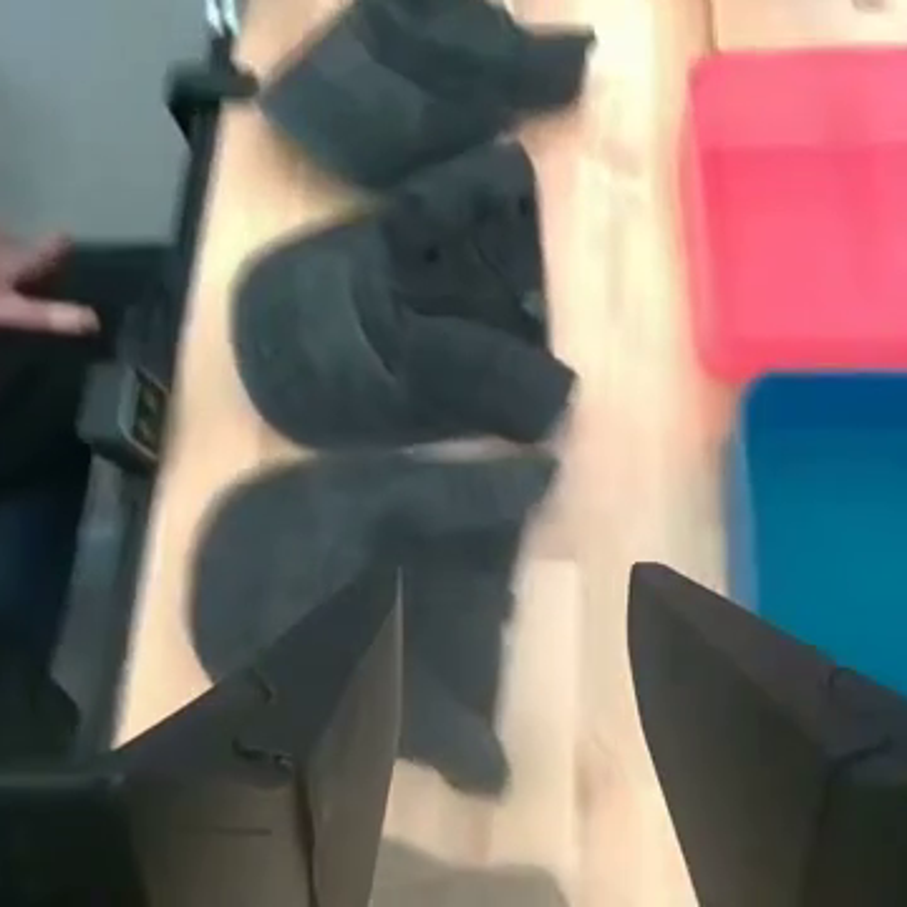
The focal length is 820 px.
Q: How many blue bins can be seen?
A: There is one blue bin.
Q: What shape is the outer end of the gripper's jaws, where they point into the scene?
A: The jaws taper to narrow, wedge-like tips.
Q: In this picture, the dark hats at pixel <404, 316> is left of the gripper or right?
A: left
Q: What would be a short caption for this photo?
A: Dark caps beside colorful bins
